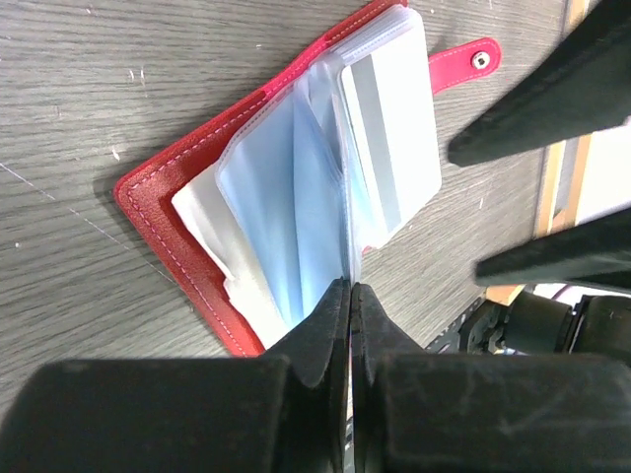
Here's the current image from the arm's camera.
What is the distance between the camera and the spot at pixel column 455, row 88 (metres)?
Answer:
0.259 m.
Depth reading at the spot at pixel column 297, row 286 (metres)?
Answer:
0.159 m.
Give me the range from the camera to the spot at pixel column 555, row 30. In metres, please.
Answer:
0.375 m.
